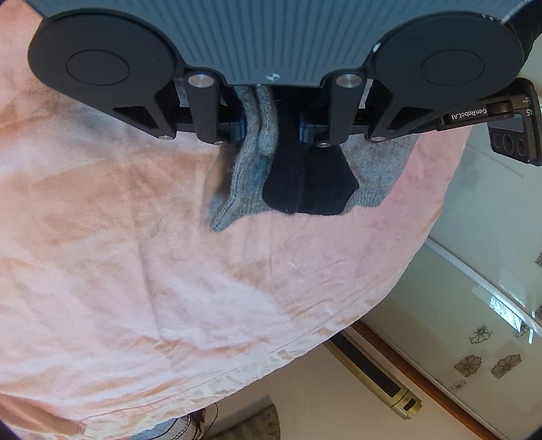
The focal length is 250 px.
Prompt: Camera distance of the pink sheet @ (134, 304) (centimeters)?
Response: Close to 16.5 cm.

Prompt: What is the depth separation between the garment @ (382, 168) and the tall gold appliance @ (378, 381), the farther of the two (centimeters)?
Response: By about 71.3 cm.

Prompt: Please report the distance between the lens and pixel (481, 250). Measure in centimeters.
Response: Depth: 76.0 cm.

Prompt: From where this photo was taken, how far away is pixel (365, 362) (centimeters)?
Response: Around 101.8 cm.

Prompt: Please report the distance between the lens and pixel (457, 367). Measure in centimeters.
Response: The depth is 90.9 cm.

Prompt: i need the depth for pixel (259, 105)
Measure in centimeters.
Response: Looks like 10.9 cm.

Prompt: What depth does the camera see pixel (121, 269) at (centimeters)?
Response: Maybe 14.4 cm.

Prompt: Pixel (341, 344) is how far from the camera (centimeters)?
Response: Somewhere near 110.9 cm.

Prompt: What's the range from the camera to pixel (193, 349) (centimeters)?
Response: Pixel (193, 349) sits about 25.2 cm away.

